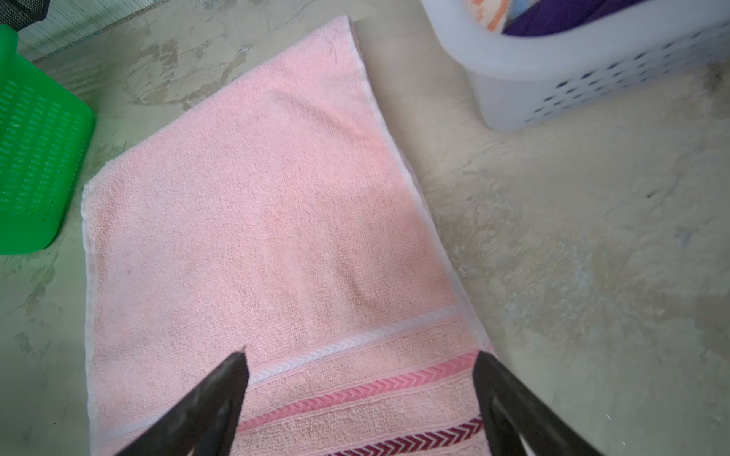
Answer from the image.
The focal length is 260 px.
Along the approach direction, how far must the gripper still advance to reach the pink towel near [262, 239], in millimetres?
135
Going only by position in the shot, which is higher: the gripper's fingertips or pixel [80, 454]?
The gripper's fingertips.
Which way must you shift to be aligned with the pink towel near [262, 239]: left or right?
left
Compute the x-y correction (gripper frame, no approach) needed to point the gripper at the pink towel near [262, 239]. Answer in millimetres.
left by 84, down by 25
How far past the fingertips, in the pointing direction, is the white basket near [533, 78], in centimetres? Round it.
4
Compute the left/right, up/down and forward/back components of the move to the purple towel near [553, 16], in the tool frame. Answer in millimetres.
right by 113, up by 122, forward by 120
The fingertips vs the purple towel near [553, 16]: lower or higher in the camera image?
Lower.
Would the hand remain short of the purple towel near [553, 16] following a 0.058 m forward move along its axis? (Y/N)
Y.
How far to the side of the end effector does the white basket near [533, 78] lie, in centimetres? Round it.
right by 6
